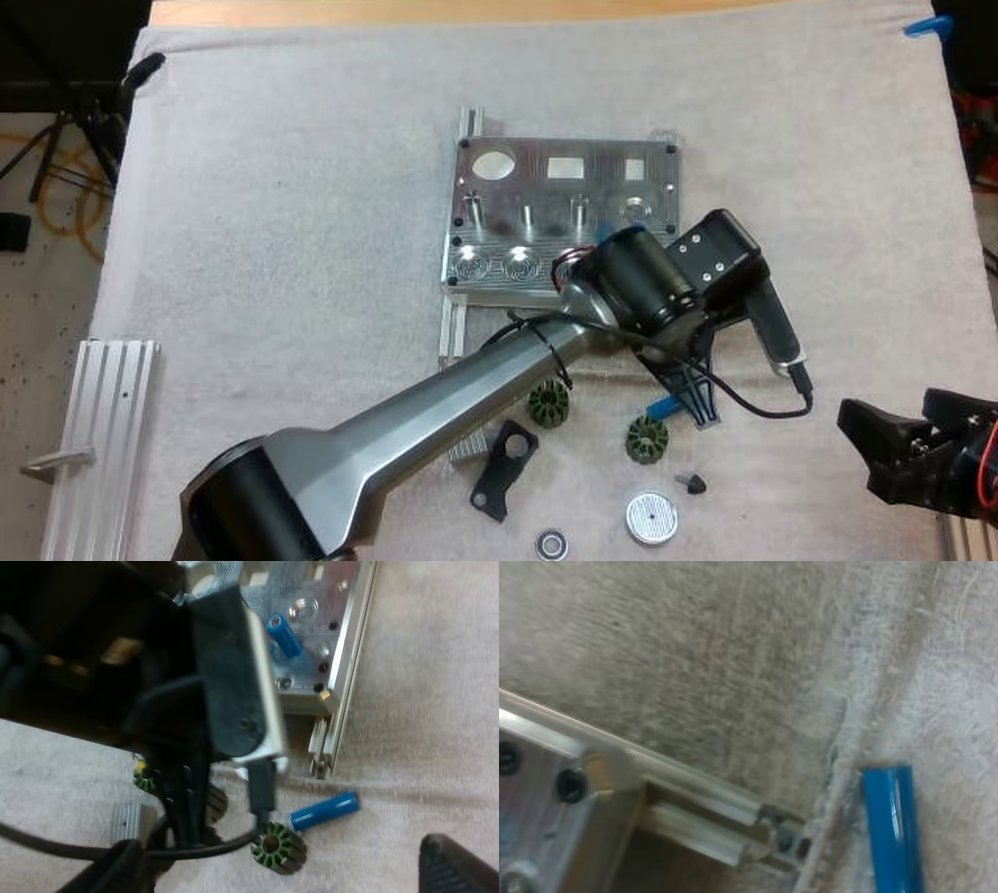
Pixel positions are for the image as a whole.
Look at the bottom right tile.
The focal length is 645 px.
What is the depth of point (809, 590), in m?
0.242
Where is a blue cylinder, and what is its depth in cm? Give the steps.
Pixel: (895, 854)
Endpoints: (872, 860), (919, 855)
Size in the image = √((919 − 872)² + (860 − 855)²) = 47 px
True size ≈ 1.7 cm
Depth = focal length × true size / size in the image = 645 × 1.7 / 47 = 23.3 cm
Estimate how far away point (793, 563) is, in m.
0.242
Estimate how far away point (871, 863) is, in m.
0.246
